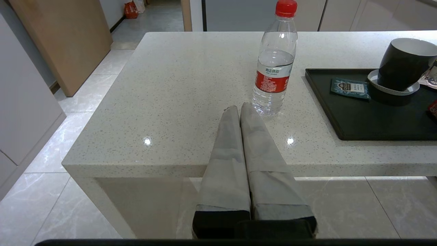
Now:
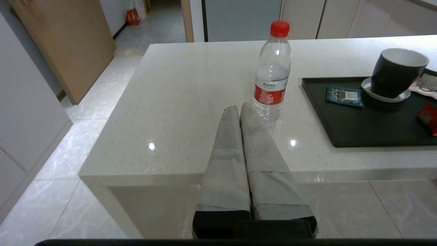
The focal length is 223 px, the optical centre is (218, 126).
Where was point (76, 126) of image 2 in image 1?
[70, 119]
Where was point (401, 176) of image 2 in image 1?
[411, 172]
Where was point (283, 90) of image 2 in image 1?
[287, 77]
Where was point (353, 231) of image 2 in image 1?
[351, 231]
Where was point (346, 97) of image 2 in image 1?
[352, 89]
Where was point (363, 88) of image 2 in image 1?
[370, 80]
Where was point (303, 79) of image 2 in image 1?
[306, 70]
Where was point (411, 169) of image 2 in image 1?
[422, 164]
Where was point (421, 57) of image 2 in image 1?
[432, 46]
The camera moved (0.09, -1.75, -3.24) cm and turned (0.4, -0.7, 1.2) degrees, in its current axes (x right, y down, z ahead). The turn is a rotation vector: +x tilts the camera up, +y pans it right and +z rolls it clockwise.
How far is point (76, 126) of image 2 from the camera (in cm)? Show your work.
Same point in image 1: (70, 119)
Lens distortion: small
Without the rotation = (70, 119) rotated by (-0.4, 0.7, -1.2) degrees = (74, 124)
Disparity in x = 74 - 76 = -2 px, too small to triangulate
Depth ≈ 170.8 cm
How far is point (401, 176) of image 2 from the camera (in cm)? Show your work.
Same point in image 1: (411, 172)
Lens distortion: small
Without the rotation = (411, 172) rotated by (-0.4, 0.7, -1.2) degrees = (417, 170)
Disparity in x = 417 - 401 = 16 px
Pixels from centre = 417 - 218 = 199 px
Depth = (focal length × move right - pixels from centre × move ahead) / disparity = (223 × 0.09 - 199 × (-3.24)) / 16 = (20.07 - (-644.76)) / 16 = 664.83 / 16 = 41.6 cm
